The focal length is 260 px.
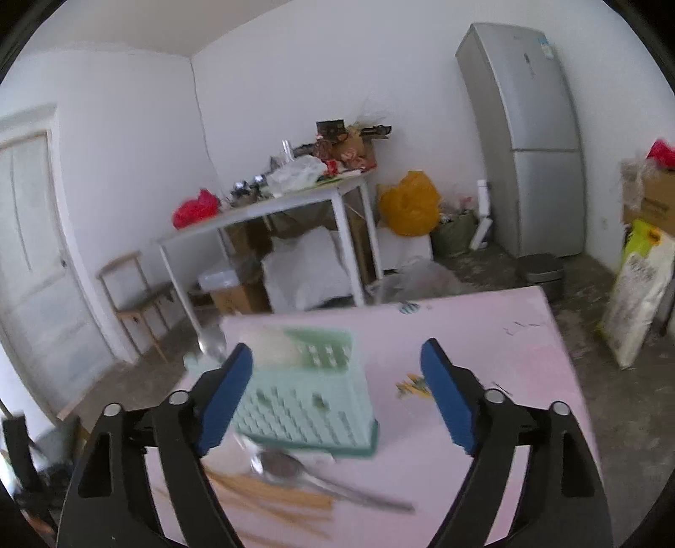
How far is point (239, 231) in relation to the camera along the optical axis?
1.892 meters

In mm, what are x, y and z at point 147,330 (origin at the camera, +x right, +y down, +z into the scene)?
(-1117, 311, 1240)

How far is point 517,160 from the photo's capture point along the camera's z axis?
3.702 feet

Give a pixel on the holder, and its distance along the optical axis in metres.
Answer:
(304, 404), 0.201 metres

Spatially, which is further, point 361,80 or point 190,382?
point 361,80

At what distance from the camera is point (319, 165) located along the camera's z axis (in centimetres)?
94.8

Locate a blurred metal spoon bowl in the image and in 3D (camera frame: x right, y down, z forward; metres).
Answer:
(212, 342), at (-0.144, 0.075, 0.277)

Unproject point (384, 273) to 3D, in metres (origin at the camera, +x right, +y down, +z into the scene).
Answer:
(0.343, -0.034, 1.743)

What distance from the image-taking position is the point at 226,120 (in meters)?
2.070

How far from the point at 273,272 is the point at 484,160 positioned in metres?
1.768

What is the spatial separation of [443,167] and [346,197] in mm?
806

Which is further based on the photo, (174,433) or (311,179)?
(311,179)

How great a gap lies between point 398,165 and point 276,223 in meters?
1.163

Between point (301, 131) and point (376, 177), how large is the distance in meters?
0.758

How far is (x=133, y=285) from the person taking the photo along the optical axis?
1486mm

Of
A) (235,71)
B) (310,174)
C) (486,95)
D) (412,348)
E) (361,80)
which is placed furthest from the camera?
(235,71)

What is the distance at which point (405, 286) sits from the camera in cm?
128.6

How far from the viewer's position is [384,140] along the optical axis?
71.21 inches

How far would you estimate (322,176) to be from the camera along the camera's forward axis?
0.997 m
